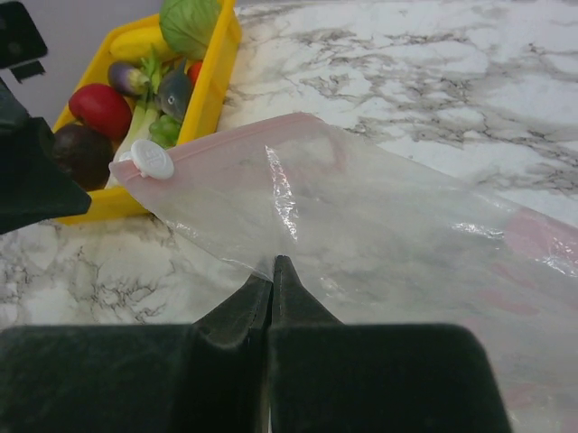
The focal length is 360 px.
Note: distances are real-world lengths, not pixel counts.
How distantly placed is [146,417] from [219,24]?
0.544m

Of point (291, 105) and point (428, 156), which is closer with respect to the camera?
point (428, 156)

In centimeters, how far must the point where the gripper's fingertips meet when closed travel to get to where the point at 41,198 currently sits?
16.6

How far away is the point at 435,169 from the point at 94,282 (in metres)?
0.388

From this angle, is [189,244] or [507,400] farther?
[189,244]

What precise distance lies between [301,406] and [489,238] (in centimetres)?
29.6

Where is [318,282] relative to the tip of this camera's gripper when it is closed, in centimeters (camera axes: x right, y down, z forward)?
(2.8, 3.4, 14.5)

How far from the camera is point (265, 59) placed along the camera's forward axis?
20.38 inches

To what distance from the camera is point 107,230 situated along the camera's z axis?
0.442m

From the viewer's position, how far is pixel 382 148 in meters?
0.363

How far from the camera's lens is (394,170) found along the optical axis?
337mm

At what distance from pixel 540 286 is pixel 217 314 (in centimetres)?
26.0

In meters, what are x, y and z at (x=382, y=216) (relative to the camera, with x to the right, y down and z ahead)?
(0.080, -0.002, 0.310)

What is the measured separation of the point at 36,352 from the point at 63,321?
17.16 inches

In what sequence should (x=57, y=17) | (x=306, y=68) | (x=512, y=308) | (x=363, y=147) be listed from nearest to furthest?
(x=512, y=308), (x=363, y=147), (x=306, y=68), (x=57, y=17)

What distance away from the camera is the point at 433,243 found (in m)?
0.289

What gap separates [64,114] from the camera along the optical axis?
1.661 ft

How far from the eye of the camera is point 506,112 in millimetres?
336

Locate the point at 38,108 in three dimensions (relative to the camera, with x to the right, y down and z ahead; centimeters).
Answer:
(-44.6, -19.4, 61.7)

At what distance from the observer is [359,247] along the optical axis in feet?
0.984

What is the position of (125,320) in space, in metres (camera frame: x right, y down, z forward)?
(-0.171, 0.105, 0.362)

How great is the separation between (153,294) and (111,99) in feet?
0.954

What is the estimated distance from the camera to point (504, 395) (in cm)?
23.0

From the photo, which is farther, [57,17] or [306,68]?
[57,17]

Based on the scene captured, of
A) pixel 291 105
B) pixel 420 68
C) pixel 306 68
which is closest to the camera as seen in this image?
pixel 420 68

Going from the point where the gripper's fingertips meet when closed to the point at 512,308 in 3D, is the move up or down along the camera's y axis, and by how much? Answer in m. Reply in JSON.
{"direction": "down", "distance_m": 0.046}

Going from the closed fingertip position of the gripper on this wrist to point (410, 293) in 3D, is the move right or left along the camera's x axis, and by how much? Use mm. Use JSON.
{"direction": "right", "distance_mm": 100}
